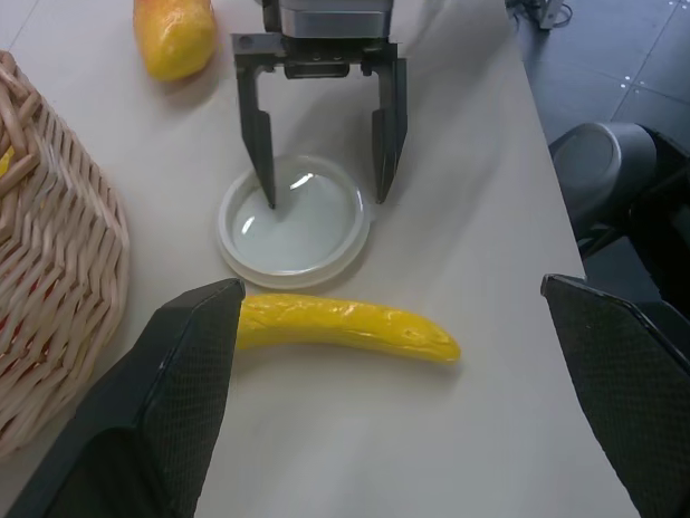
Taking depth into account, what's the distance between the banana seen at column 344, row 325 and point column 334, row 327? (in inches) They're about 0.2 inches apart.
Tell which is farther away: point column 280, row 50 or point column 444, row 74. Probably point column 444, row 74.
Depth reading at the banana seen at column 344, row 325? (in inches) About 7.7 inches.
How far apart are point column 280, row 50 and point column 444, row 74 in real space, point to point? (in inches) Around 5.5 inches, point to point.
